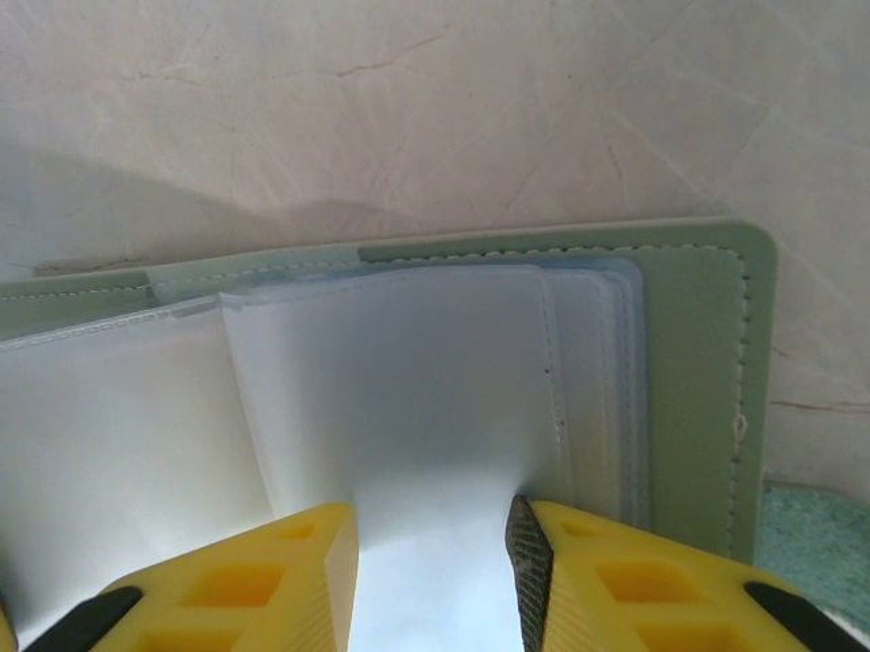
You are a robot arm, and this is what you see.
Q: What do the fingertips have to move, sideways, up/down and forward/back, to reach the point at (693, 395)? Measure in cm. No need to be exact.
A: 4 centimeters right, 3 centimeters up, 0 centimeters back
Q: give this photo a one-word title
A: sleeves
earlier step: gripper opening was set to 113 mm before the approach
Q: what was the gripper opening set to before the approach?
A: 113 mm
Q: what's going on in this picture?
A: yellow gripper fingers are held over an open green stitched holder with clear plastic sleeves, lying on a pale marble-like surface.
